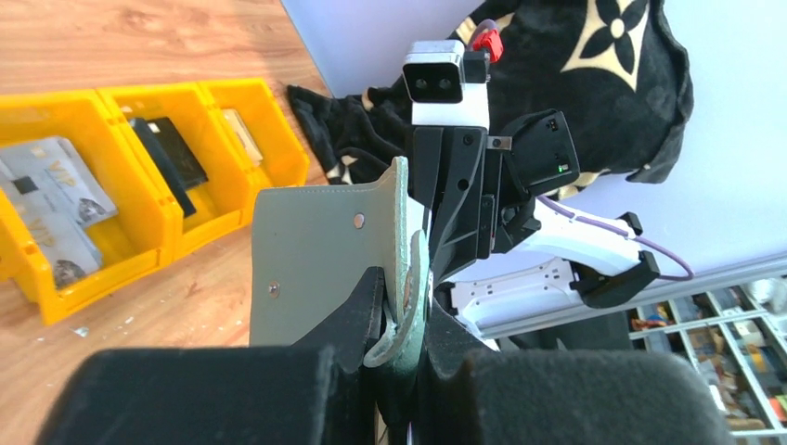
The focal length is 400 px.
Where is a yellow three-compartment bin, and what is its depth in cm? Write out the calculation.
Pixel: (148, 236)
Edges: (144, 86), (158, 269)
Size in pixels = √((158 − 144)² + (269 − 86)²) = 184 px
Actual size ≈ 19.6 cm
Depth = focal length × actual size / size in pixels = 400 × 19.6 / 184 = 42.6 cm
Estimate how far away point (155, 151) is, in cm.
45.6
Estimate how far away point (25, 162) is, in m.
0.360
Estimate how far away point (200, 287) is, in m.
0.479
